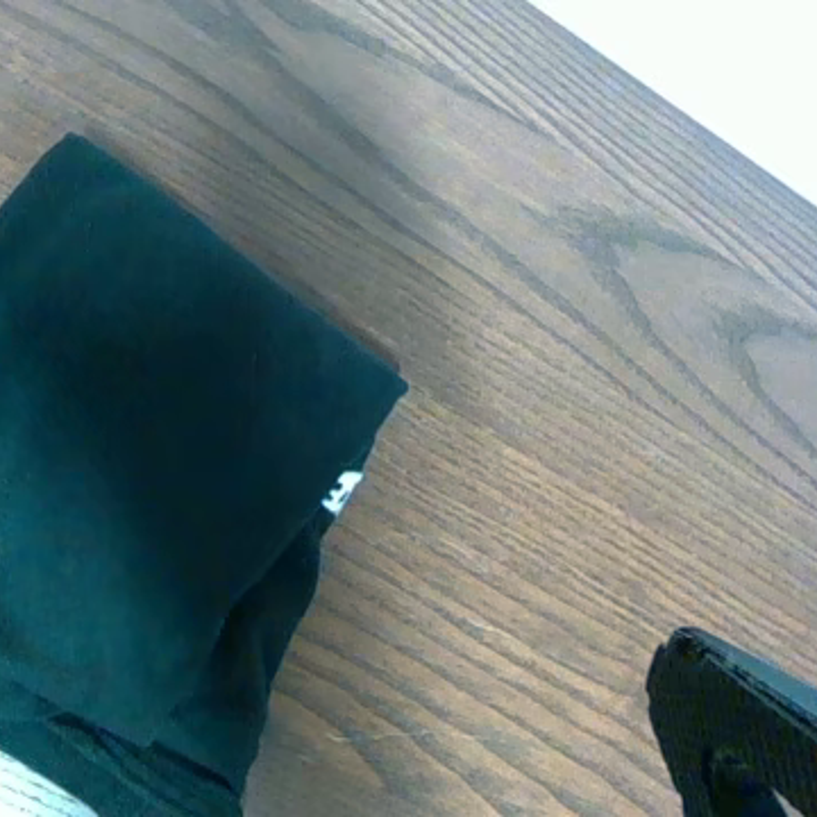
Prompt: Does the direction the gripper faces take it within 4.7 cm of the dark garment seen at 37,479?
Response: no

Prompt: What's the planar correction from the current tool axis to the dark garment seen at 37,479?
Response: 8.0 cm left, 4.3 cm down

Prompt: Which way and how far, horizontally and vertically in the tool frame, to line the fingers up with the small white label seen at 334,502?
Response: 1.0 cm right, 7.7 cm down

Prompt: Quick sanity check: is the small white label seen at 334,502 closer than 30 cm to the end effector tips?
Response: yes

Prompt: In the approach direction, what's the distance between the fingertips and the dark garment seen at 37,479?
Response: 11.7 cm

